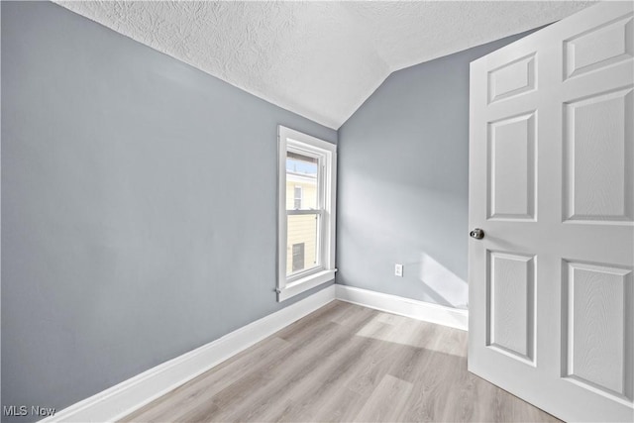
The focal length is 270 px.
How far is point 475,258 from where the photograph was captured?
5.74 ft

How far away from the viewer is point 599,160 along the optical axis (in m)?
1.30

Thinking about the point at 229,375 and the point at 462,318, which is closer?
the point at 229,375

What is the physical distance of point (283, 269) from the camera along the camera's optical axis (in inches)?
94.8

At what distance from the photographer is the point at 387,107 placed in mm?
2756

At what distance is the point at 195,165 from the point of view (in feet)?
5.74

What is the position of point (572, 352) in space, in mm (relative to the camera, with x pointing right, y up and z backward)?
(1307, -721, -1376)

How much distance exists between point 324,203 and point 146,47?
2.07 m

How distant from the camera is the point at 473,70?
176 cm

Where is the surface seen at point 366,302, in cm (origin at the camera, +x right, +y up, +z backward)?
(54, -100, -293)

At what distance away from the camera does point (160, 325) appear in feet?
5.22

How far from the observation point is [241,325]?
6.75 feet

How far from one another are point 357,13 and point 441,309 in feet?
8.47

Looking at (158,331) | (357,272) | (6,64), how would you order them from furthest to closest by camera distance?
(357,272), (158,331), (6,64)

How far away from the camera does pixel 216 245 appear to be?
1.90m

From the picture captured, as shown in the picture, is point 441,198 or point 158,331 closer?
point 158,331

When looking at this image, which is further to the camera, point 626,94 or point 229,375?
point 229,375

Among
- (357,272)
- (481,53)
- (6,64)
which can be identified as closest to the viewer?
(6,64)

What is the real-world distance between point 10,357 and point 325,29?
8.28ft

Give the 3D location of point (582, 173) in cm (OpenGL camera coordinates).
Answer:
(133, 19, -134)

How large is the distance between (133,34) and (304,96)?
1.33 metres

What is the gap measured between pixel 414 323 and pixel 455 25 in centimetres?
255

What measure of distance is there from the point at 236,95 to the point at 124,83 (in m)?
0.74
